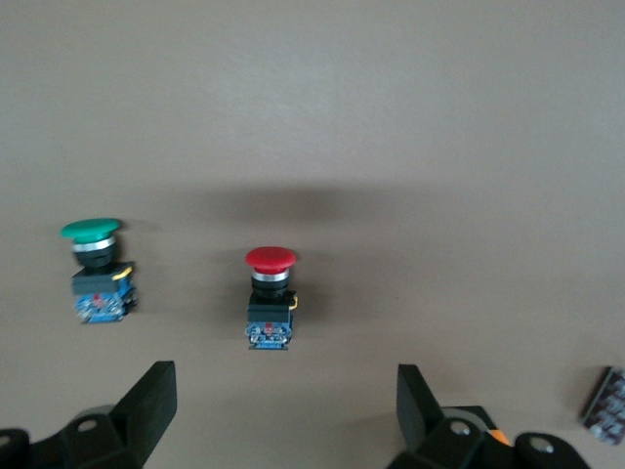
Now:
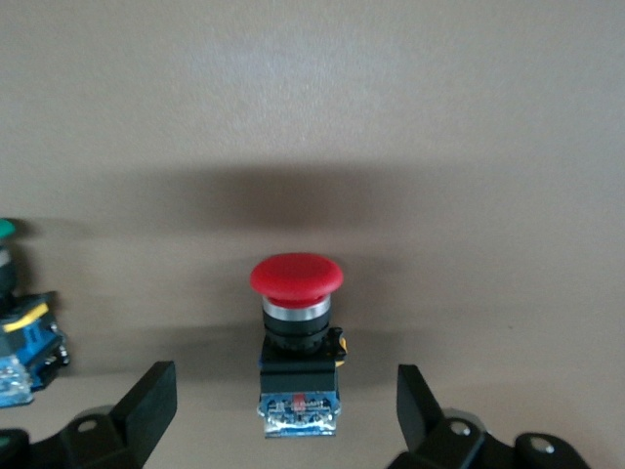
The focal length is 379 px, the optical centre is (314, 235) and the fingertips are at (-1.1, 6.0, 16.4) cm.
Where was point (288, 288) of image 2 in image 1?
[265, 264]
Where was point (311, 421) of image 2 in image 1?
[274, 340]
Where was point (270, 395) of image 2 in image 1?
[252, 323]
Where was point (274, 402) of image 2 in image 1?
[255, 327]
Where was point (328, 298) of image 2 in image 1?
[287, 270]
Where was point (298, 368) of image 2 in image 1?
[269, 308]
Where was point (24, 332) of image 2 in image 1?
[120, 281]
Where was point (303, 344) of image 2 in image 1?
[272, 295]
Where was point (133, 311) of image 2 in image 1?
[177, 275]
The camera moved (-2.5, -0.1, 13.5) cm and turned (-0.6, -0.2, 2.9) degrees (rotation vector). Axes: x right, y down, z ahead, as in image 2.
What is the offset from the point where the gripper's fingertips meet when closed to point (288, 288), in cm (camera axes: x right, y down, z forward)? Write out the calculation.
Same point in image 1: (265, 264)
Lens distortion: small
Corrected for the turn = (265, 264) rotated by (0.6, 0.2, -2.9) degrees = (268, 262)
Shift in y = 262 - 288 = -26 px
Pixels from centre = 262 - 235 = 27 px
Depth = (focal length * move down - pixels from centre * move ahead) / shift = (379 * (-0.1) - 27 * 13.5) / (-26) = (-37.9 - 364.5) / (-26) = -402.4 / (-26) = 15.5 cm
Right of the camera = (x - centre x) * depth / focal length = (288 - 314) * 15.5 / 379 = -1.1 cm
Down from the camera = (y - centre y) * depth / focal length = (288 - 235) * 15.5 / 379 = 2.2 cm
From the fingertips = (right, down, depth) - fingertips = (-1.1, 2.2, 15.5) - (-1.1, 6.0, 16.4) = (0.0, -3.8, -0.9) cm
Is that point where the fingertips would close? no
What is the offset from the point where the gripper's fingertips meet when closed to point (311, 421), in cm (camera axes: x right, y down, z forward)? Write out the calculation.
Same point in image 1: (274, 340)
Lens distortion: small
Corrected for the turn = (274, 340) rotated by (0.6, 0.2, -2.9) degrees = (281, 338)
Shift in y = 338 - 421 = -83 px
Pixels from centre = 338 - 235 = 103 px
Depth = (focal length * move down - pixels from centre * move ahead) / shift = (379 * (-0.1) - 103 * 13.5) / (-83) = (-37.9 - 1390.5) / (-83) = -1428.4 / (-83) = 17.2 cm
Right of the camera = (x - centre x) * depth / focal length = (311 - 314) * 17.2 / 379 = -0.1 cm
Down from the camera = (y - centre y) * depth / focal length = (421 - 235) * 17.2 / 379 = 8.4 cm
From the fingertips = (right, down, depth) - fingertips = (-0.1, 8.4, 17.2) - (-1.1, 6.0, 16.4) = (1.0, 2.4, 0.8) cm
Is that point where the fingertips would close? no
